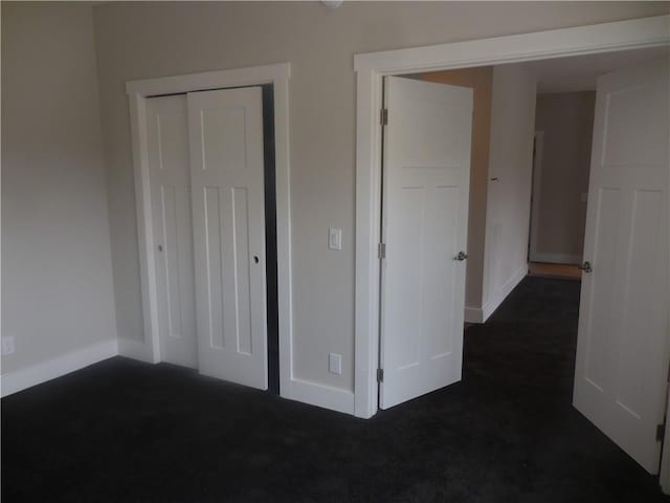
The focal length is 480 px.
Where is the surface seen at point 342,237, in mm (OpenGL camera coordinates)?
(46, 84, -2855)

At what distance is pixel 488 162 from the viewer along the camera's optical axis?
448 centimetres

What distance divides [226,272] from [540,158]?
5.97m

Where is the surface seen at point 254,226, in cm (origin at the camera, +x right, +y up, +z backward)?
(-53, 16, -317)

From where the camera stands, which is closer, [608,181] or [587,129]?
[608,181]

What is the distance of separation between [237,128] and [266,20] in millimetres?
668

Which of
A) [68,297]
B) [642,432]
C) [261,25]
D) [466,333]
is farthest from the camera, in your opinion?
[466,333]

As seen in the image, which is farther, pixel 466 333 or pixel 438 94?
pixel 466 333

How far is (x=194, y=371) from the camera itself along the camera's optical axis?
11.9 ft

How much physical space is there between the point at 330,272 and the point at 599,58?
398 cm

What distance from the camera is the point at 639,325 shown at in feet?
8.06

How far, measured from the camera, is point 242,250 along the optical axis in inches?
128

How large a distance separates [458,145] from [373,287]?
3.62ft

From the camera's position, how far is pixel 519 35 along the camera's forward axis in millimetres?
2283

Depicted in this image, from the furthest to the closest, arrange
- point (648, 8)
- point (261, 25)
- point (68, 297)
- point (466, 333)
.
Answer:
point (466, 333) → point (68, 297) → point (261, 25) → point (648, 8)

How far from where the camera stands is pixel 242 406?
308 cm

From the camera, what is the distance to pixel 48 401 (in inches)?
124

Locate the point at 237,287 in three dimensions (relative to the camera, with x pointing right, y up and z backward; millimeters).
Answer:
(-673, -248, -3318)

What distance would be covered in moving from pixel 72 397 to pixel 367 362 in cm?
199

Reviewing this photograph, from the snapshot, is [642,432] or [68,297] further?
[68,297]

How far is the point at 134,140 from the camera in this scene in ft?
11.6

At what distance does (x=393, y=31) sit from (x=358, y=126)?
52 cm

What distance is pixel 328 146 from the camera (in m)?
2.82
